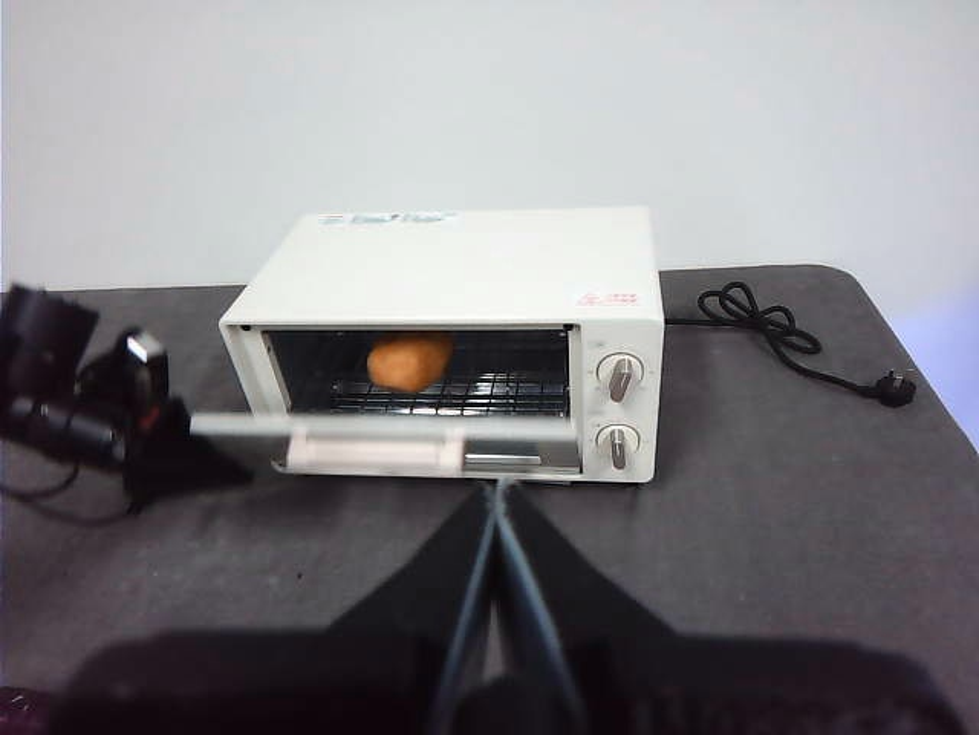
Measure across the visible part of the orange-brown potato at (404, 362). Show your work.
Physical span ~ 7.1 cm
Endpoints: (367, 362), (447, 362)
Span in pixels = 447 - 367 = 80 px
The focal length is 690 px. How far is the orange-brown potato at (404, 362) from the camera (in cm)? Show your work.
Distance = focal length * physical span / span in pixels = 690 * 7.1 / 80 = 61.2 cm
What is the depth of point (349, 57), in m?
0.85
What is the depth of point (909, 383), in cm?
73.6
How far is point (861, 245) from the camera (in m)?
0.96
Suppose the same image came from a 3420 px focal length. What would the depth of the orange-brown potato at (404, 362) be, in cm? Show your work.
Distance = focal length * physical span / span in pixels = 3420 * 7.1 / 80 = 303.5 cm
